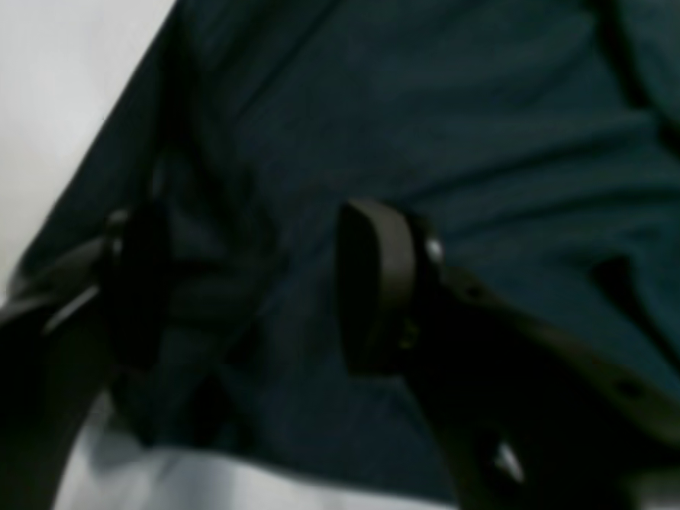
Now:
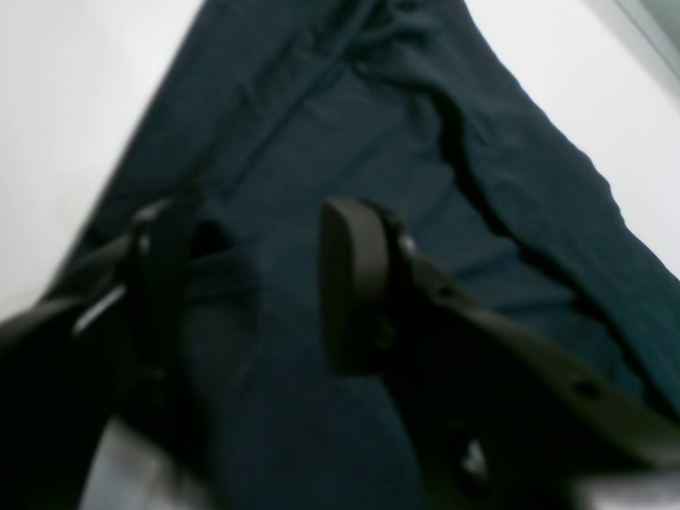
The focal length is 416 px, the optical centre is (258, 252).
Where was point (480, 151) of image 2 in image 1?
[623, 1]
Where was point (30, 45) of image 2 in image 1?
out of view
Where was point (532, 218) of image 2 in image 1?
[672, 91]
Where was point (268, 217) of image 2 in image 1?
[378, 44]
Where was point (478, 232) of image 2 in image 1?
[610, 99]
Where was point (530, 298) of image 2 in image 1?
[659, 182]
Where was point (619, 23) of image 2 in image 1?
out of view
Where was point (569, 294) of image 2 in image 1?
out of view
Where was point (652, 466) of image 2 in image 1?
on the gripper
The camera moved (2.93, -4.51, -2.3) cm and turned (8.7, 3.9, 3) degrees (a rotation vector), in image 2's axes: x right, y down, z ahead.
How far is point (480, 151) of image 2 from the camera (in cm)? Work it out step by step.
Same point in image 1: (623, 1)
Lens distortion: too large to triangulate
Depth by eye: about 28.7 cm
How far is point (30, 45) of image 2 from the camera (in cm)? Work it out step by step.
Same point in image 1: out of view, so can't triangulate
Depth by eye: about 18.3 cm
